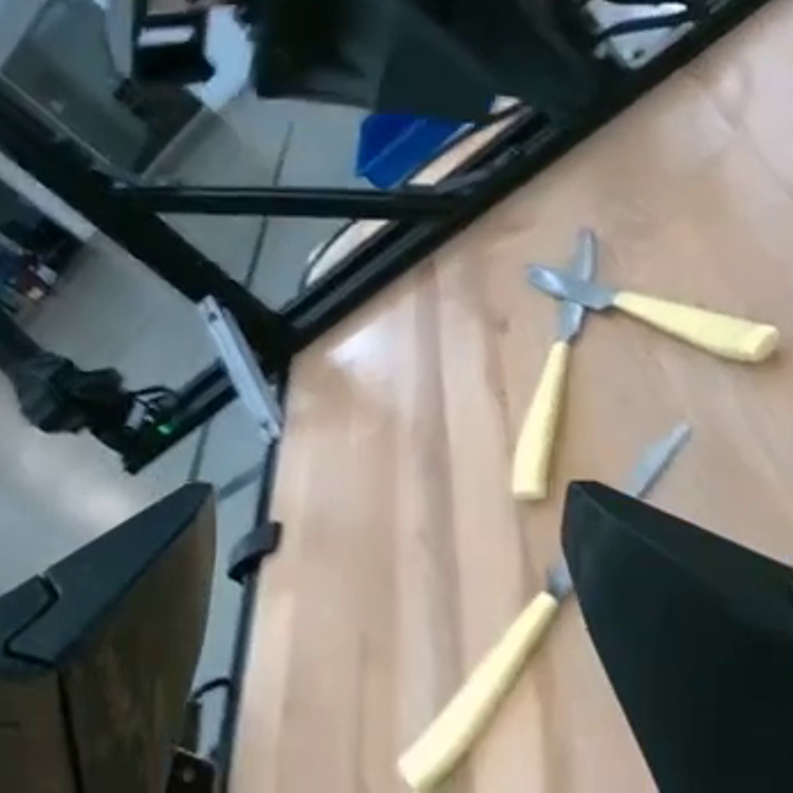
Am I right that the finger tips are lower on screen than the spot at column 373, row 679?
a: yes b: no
b
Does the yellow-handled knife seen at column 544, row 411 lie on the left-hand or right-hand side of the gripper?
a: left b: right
b
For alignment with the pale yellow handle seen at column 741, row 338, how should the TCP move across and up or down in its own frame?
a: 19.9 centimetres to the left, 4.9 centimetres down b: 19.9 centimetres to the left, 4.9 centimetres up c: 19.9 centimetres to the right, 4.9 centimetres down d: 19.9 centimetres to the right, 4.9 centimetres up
c
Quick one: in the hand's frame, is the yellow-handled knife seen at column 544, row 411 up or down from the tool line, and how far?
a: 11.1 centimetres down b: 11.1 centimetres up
a
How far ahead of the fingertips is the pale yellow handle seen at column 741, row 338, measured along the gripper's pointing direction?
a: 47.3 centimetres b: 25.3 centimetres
b
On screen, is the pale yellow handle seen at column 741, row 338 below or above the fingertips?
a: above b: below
a
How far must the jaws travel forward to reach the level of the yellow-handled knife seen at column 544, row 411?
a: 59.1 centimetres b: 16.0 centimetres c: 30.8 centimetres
c
